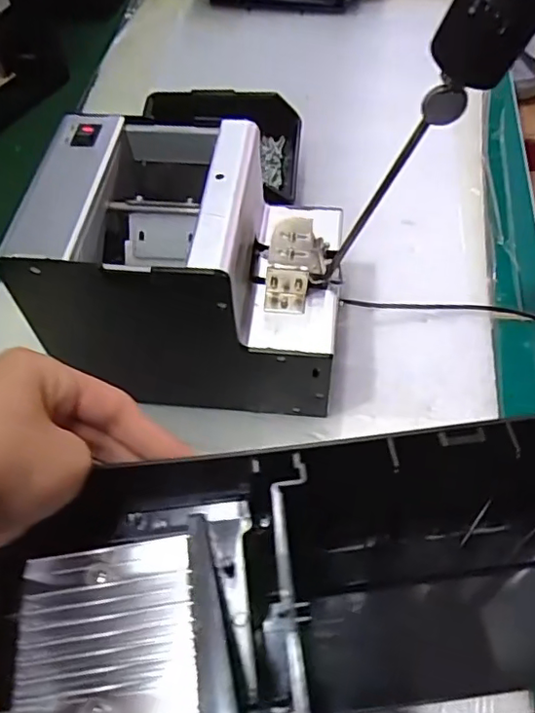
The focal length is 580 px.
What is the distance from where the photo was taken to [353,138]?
0.558 meters

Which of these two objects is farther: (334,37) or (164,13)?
(164,13)

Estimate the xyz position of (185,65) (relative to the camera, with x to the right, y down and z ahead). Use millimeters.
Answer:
(-90, -318, 650)

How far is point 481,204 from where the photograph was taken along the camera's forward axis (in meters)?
0.514

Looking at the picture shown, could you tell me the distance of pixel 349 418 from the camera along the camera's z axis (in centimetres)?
39.7

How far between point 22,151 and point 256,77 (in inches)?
10.43

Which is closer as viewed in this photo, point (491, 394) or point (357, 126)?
point (491, 394)

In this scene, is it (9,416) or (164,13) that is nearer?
(9,416)

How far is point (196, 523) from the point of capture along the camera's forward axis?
0.767 feet

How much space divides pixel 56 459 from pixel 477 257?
378mm

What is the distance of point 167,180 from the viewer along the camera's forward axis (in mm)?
445

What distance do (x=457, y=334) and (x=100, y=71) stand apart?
1.650 ft

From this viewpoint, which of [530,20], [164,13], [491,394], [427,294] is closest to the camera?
[530,20]

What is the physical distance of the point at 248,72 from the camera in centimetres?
63.2

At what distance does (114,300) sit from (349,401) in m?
0.176

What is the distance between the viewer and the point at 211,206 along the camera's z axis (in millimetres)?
317

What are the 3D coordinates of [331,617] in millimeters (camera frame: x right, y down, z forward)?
(36, 144, 319)

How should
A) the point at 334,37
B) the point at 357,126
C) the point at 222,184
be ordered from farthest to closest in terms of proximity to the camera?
the point at 334,37, the point at 357,126, the point at 222,184

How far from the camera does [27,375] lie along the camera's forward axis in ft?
0.730

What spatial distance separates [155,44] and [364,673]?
66.7 centimetres

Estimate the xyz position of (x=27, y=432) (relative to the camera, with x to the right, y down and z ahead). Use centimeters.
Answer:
(-8.3, 2.7, 20.2)

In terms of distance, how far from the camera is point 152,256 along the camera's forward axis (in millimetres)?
348

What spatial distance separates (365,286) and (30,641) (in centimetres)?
33.0
